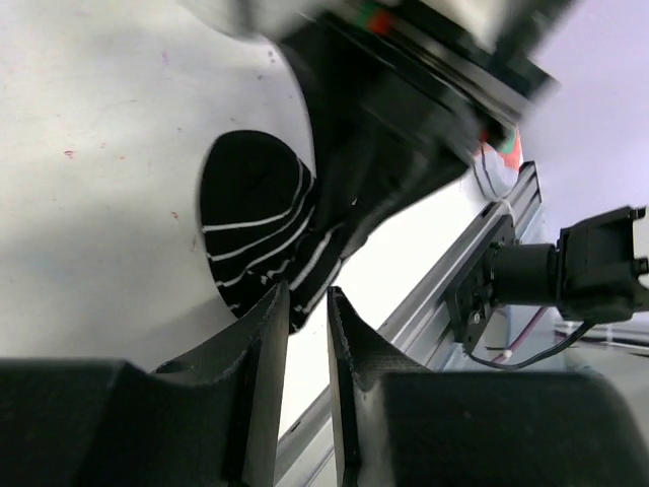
From the camera's point of view, is point (283, 138) more than 10 cm away?
A: No B: Yes
Answer: B: Yes
How far apart, point to point, are point (46, 410) and point (152, 89)?
A: 22.9 cm B: 15.5 cm
Answer: B: 15.5 cm
Which sits closer to the camera, point (46, 410) or point (126, 147), in this frame?
A: point (126, 147) B: point (46, 410)
Answer: B: point (46, 410)
